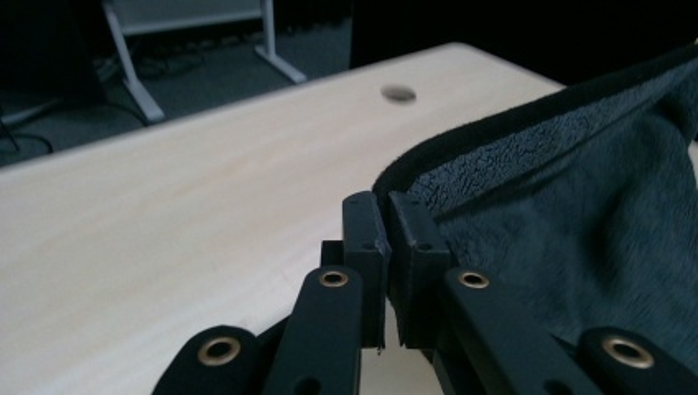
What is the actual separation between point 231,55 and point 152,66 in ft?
1.477

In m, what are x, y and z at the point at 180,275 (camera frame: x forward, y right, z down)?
(0.256, -0.121, 0.057)

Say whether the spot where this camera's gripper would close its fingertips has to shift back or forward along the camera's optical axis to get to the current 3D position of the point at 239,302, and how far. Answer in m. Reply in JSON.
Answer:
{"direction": "forward", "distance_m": 0.134}

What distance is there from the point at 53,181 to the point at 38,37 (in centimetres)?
140.8

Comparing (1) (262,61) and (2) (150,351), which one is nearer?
(2) (150,351)

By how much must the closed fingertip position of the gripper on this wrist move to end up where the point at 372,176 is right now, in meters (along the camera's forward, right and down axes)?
(0.244, 0.015, -0.026)

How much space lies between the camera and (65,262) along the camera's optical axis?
0.842 feet

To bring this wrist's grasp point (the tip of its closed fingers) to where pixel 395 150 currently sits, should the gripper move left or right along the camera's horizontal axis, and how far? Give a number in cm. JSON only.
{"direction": "right", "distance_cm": 4.3}

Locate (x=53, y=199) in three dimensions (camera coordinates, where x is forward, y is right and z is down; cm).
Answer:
(29.9, -24.9, 0.3)

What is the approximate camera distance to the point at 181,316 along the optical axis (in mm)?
234

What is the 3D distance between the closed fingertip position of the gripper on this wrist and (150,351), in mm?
189

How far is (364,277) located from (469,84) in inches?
20.67

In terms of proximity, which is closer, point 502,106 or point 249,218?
point 249,218

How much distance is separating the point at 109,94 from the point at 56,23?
1.772ft

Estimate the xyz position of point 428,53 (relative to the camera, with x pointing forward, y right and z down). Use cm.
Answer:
(61.3, 14.1, -24.8)

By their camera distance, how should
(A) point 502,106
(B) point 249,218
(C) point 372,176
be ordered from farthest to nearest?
(A) point 502,106 > (C) point 372,176 > (B) point 249,218

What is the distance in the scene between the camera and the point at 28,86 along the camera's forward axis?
1437 mm

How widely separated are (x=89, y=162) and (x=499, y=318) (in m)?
0.392

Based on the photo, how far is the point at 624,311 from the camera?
0.237m

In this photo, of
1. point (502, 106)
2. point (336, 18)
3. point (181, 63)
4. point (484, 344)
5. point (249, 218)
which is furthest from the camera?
point (336, 18)

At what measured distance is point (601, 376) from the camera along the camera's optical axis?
1.98 inches

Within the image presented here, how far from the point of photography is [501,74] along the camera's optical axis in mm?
573

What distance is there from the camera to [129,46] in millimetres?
1953

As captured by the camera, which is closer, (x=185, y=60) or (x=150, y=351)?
(x=150, y=351)

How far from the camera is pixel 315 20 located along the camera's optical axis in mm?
2649

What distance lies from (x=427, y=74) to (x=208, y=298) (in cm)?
45.4

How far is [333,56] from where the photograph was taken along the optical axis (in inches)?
89.06
